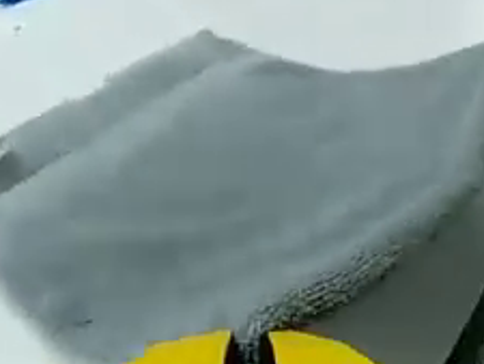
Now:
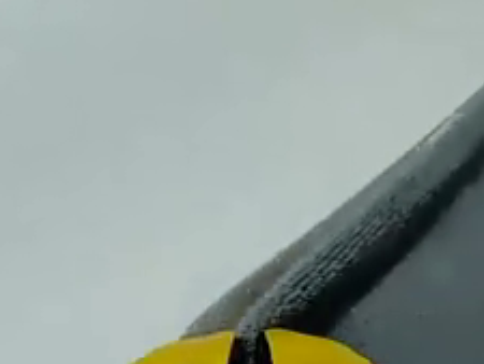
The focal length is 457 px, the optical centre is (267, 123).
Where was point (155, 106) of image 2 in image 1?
[8, 130]
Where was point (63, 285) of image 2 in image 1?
out of view
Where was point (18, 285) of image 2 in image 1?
out of view
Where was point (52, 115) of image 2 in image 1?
out of view
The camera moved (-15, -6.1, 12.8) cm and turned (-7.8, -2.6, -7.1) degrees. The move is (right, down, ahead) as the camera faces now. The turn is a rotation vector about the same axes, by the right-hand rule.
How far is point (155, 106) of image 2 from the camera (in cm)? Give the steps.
Match in image 1: (8, 130)
Lens distortion: too large to triangulate
Depth ~ 23.6 cm
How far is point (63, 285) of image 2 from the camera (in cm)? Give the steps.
Match in image 1: out of view, so can't triangulate
Depth ~ 15.8 cm
